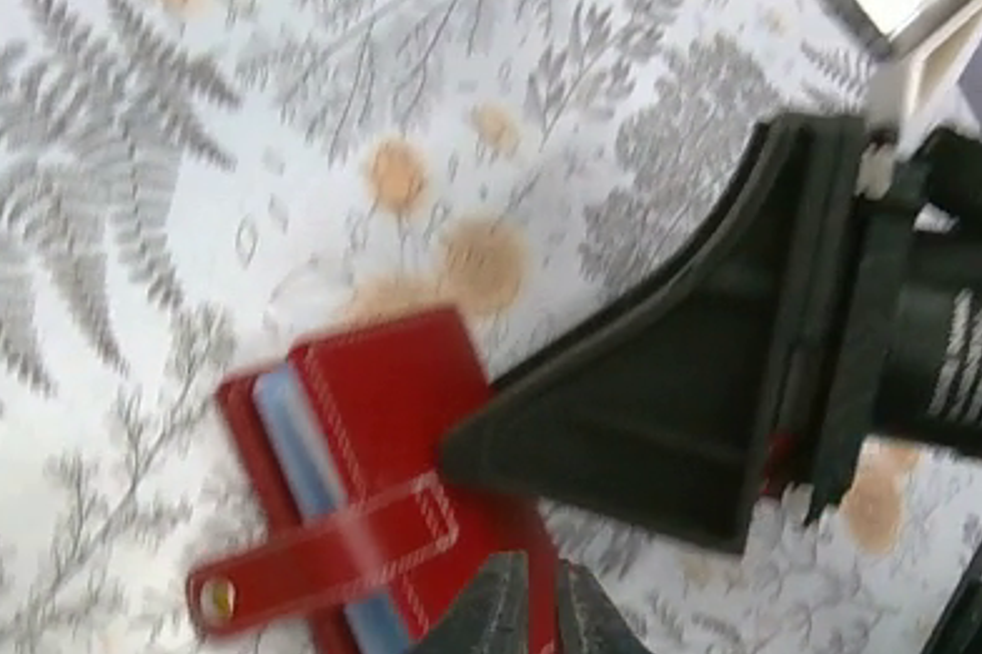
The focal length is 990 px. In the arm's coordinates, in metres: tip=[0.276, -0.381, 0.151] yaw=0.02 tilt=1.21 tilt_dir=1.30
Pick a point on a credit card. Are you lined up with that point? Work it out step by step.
Credit card: pixel (286, 414)
Spot straight below the gripper: (257, 624)
Offset right in the image ≈ 0.003 m
Offset up in the image ≈ 0.053 m
Image right, in the arm's axes = (cos(yaw), sin(yaw)) = (cos(0.02), sin(0.02)) = (1.000, 0.020)
Image up, in the arm's axes = (-sin(yaw), cos(yaw)) = (-0.020, 1.000)
Move = offset right × image right + offset up × image up = 0.003 × (1.000, 0.020) + 0.053 × (-0.020, 1.000) = (0.002, 0.053) m
Goal = tip + move = (0.276, -0.381) + (0.002, 0.053) = (0.278, -0.328) m
Distance to move = √(0.002² + 0.053²) = 0.053 m
Lined up (within 0.02 m)? 0.053 ≥ 0.02, so no
